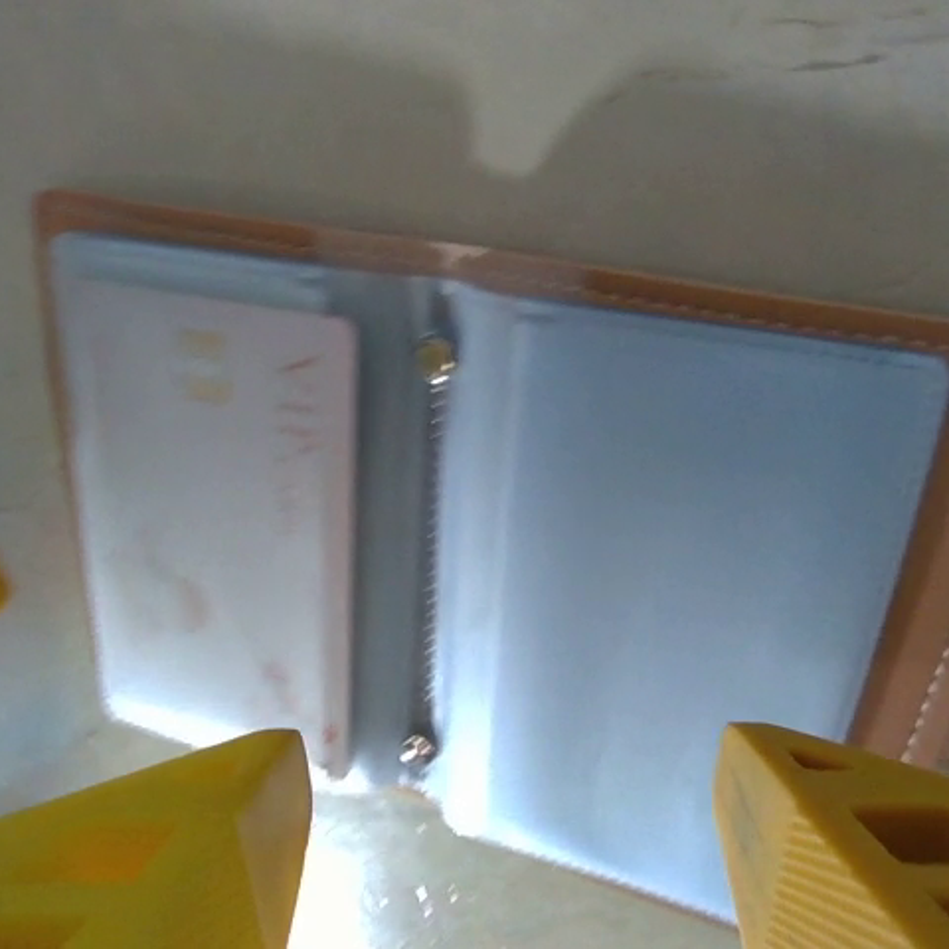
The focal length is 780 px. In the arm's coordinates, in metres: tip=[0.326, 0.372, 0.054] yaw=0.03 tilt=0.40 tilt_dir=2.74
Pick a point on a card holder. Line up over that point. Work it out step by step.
Card holder: pixel (667, 509)
Spot straight below the gripper: (576, 653)
Offset right in the image ≈ 0.013 m
Offset up in the image ≈ 0.026 m
Image right, in the arm's axes = (cos(yaw), sin(yaw)) = (cos(0.03), sin(0.03)) = (1.000, 0.030)
Image up, in the arm's axes = (-sin(yaw), cos(yaw)) = (-0.030, 1.000)
Move = offset right × image right + offset up × image up = 0.013 × (1.000, 0.030) + 0.026 × (-0.030, 1.000) = (0.012, 0.026) m
Goal = tip + move = (0.326, 0.372) + (0.012, 0.026) = (0.338, 0.398) m
Length of the move = √(0.012² + 0.026²) = 0.029 m
Lined up to begin with (within 0.02 m)? 0.029 ≥ 0.02, so no
